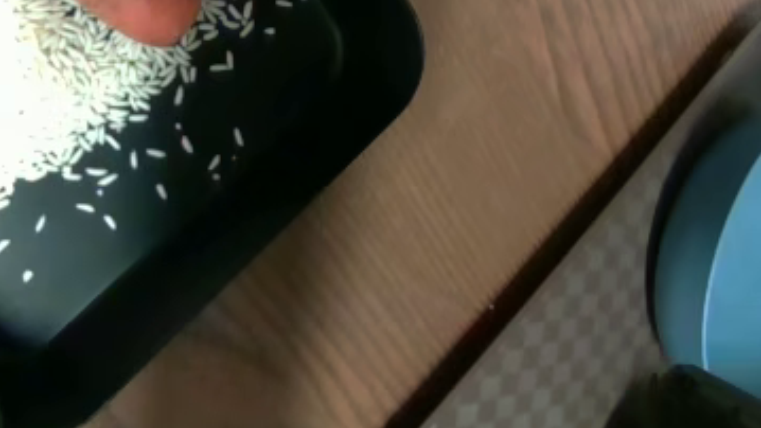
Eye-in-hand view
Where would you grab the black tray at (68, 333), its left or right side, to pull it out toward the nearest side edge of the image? left
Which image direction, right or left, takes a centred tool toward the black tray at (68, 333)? left
